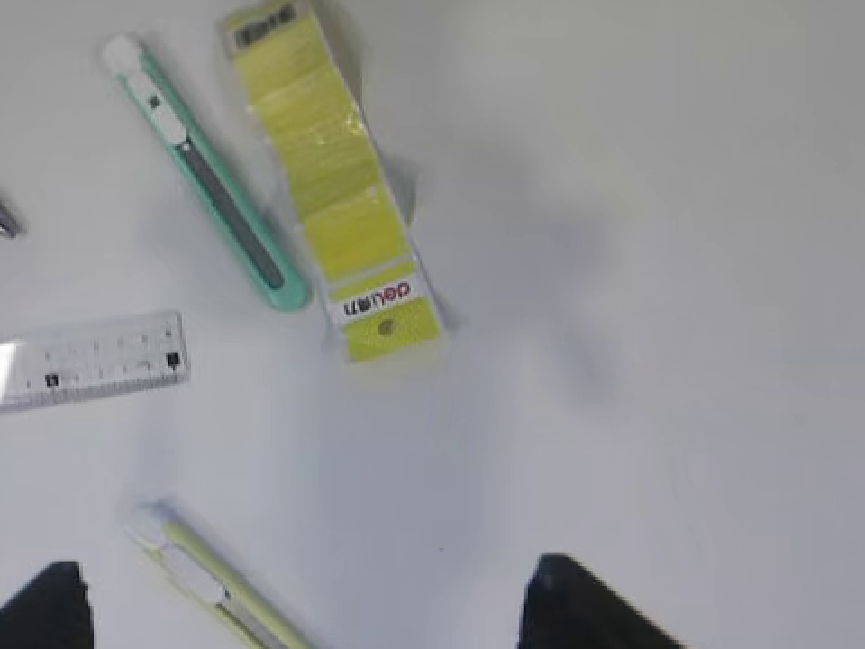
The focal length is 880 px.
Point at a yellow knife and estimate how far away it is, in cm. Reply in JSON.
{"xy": [260, 630], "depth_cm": 33.2}
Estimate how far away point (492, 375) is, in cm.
32.4
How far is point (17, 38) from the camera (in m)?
0.369
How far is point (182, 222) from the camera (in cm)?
35.1
